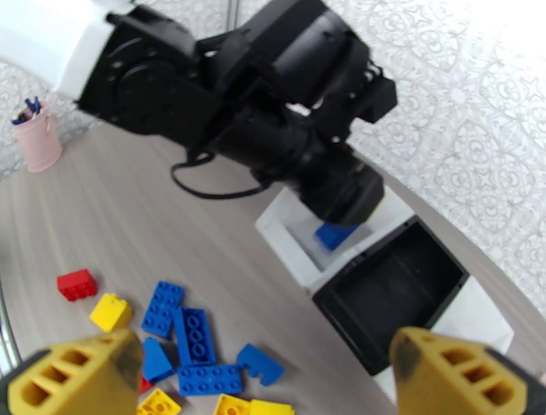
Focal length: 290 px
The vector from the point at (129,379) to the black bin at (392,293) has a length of 0.360 metres.
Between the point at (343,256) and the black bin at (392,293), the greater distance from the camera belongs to the black bin at (392,293).
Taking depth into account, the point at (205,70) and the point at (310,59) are 0.061 metres apart.
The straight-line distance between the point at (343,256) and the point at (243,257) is 0.135 metres.
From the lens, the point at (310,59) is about 0.146 metres away.
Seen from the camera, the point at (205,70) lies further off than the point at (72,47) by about 0.049 metres.
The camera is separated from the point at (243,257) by 0.370 metres.
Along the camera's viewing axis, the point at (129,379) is 0.076 metres out.
